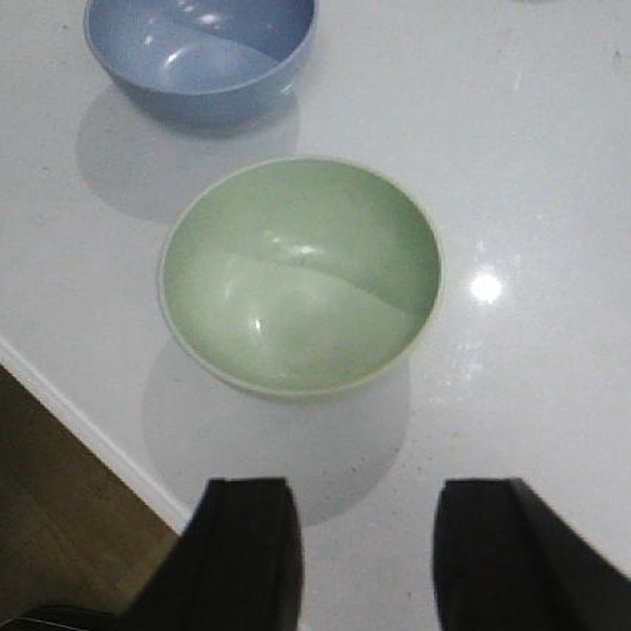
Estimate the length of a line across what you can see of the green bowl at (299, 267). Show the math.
True span ~ 12.8 cm
Opposite edges: (160, 278), (439, 278)
Span in the image = 439 - 160 = 279 px
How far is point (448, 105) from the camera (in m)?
0.47
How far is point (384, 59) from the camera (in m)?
0.49
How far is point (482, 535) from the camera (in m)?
0.10
